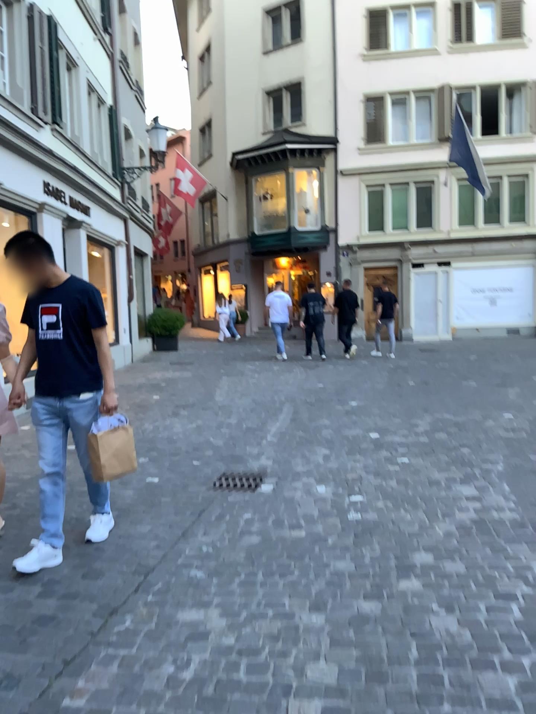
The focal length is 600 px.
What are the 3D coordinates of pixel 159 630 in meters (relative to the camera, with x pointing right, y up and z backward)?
(-0.44, -1.14, -2.43)

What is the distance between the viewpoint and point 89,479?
3.16 meters

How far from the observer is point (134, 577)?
291 centimetres

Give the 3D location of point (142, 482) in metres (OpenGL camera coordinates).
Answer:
(-0.93, -1.00, -4.47)

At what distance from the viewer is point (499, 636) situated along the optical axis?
2260 mm

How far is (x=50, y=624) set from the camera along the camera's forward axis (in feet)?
8.14

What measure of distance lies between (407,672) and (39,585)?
173cm

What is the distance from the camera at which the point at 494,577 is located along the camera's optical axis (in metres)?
2.73

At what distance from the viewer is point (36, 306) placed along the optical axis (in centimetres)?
317

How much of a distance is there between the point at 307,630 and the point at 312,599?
0.26 meters

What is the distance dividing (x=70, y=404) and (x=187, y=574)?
42.4 inches

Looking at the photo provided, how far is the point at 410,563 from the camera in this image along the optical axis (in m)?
2.91

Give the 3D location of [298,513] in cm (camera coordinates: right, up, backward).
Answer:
(20, -102, -372)

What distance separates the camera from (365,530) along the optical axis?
11.0 feet

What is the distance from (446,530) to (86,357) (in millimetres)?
2170

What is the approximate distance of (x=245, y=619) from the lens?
2475 mm
